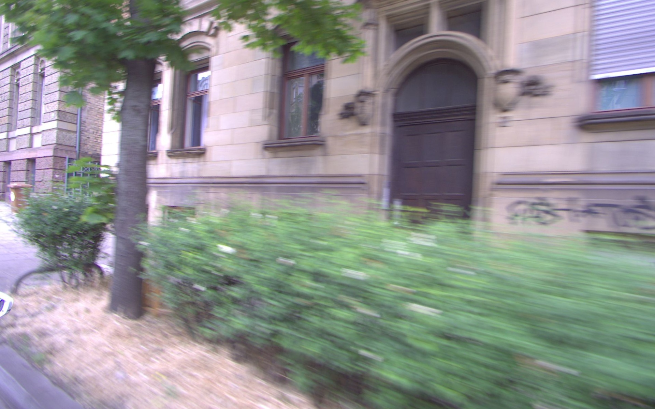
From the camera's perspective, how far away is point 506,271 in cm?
400

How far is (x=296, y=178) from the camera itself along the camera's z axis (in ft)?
19.1

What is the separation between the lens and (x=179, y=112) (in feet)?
25.8

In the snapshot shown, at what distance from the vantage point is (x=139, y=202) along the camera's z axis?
10.1 ft

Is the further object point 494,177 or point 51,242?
point 494,177

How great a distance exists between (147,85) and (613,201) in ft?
15.7

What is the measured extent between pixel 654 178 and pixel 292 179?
15.2ft

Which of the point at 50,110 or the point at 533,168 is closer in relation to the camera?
the point at 533,168

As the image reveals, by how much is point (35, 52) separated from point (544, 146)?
492 cm

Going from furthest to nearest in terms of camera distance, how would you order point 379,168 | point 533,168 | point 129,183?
point 379,168 > point 533,168 > point 129,183

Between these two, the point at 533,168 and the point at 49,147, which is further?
the point at 49,147

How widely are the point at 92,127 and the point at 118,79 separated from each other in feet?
36.0

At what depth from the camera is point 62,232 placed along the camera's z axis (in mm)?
3416

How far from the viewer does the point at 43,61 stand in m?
2.52

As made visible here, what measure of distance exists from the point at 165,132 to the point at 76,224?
4.87 m

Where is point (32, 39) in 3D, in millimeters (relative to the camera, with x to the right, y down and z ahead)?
(-2124, -1200, 2412)

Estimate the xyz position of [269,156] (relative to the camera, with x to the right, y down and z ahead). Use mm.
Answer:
(-1094, -1008, 6168)

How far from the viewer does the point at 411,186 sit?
517cm

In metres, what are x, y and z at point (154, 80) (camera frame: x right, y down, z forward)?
(-1.64, -1.20, 3.15)

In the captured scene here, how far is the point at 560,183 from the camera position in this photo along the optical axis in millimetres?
3803

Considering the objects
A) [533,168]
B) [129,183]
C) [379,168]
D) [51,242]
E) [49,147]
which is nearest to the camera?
[129,183]

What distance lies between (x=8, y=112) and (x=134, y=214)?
15.3 m

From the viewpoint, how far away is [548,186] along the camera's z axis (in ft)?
12.7
